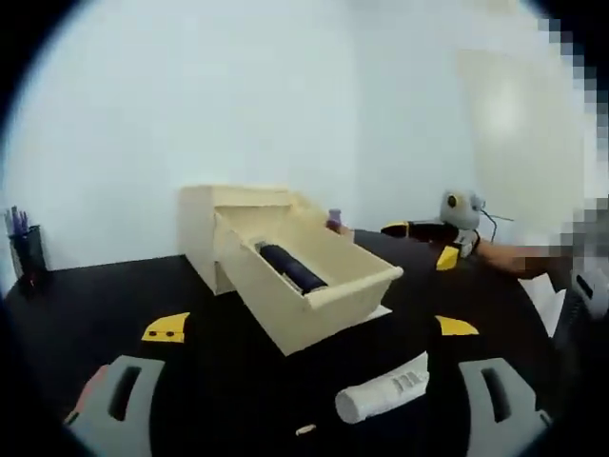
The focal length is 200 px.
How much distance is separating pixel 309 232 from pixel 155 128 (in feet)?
1.212

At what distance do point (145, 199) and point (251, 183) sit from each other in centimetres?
26.8

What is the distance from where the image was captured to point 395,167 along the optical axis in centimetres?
75.1

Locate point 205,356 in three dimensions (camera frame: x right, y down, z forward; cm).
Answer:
(-9.2, 11.4, 13.7)

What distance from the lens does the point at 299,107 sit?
21.76 inches

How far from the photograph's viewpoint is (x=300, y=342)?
14.0 cm

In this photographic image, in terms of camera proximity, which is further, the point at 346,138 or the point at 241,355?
the point at 346,138

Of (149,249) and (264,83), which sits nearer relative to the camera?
(149,249)

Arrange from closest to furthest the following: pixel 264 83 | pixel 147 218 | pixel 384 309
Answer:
pixel 384 309, pixel 147 218, pixel 264 83

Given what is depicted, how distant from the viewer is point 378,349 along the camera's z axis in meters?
0.167

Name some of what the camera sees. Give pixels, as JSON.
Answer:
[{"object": "black counter", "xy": [85, 313]}, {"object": "open drawer", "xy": [315, 287]}]

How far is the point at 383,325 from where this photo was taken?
0.209m

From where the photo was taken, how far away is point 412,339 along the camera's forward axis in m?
0.178

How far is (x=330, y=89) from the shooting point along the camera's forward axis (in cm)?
64.2

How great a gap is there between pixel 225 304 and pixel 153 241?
242mm

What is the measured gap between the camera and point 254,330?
18.9cm

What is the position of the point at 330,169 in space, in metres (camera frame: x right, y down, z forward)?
(0.086, -0.224, 0.733)

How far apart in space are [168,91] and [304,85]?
0.441m
